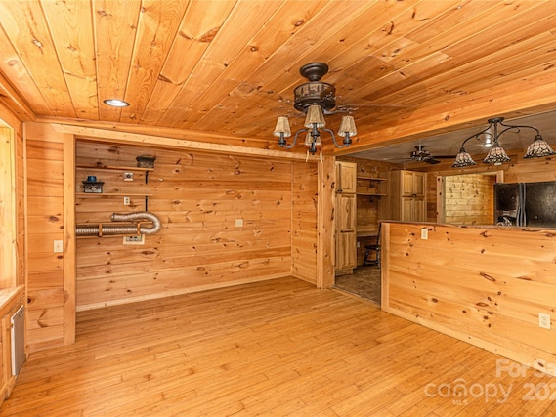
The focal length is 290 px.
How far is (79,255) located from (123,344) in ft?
5.31

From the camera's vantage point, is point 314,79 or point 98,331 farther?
point 98,331

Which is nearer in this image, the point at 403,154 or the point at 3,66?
the point at 3,66

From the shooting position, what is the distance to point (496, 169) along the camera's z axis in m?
5.01

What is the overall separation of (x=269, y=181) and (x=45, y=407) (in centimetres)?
401

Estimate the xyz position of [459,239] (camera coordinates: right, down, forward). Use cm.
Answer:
(193, 33, 299)

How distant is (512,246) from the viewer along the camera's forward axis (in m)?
2.60

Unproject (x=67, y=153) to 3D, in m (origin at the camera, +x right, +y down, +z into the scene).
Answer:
(-2.13, -0.56, 2.95)

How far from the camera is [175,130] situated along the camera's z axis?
11.4ft

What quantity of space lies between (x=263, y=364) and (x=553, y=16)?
297 cm

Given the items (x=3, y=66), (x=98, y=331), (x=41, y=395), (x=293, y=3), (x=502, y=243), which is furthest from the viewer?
(x=98, y=331)

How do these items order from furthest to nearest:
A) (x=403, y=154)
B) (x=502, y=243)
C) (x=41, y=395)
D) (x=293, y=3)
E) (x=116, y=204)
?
(x=403, y=154), (x=116, y=204), (x=502, y=243), (x=41, y=395), (x=293, y=3)

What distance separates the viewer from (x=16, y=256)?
2558 millimetres

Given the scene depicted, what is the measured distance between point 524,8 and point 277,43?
1161mm

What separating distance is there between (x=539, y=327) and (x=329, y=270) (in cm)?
272

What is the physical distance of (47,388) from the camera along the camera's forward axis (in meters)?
2.26

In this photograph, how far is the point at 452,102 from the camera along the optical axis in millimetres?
2496

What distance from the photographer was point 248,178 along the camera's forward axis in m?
5.04

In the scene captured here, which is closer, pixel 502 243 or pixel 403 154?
pixel 502 243

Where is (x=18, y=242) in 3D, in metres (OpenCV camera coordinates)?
(-2.32, 0.30, 2.61)

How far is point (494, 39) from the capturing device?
4.99 feet

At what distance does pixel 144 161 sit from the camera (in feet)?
13.2

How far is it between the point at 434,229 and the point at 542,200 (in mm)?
2471
